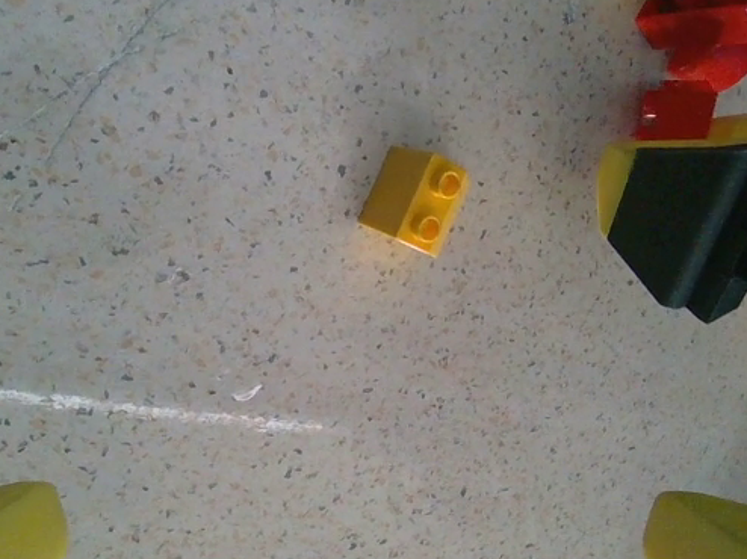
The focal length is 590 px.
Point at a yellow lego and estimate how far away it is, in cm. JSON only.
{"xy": [421, 189], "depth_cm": 19.7}
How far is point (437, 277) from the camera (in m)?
0.247
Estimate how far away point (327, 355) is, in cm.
23.5
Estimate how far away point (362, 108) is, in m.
0.210
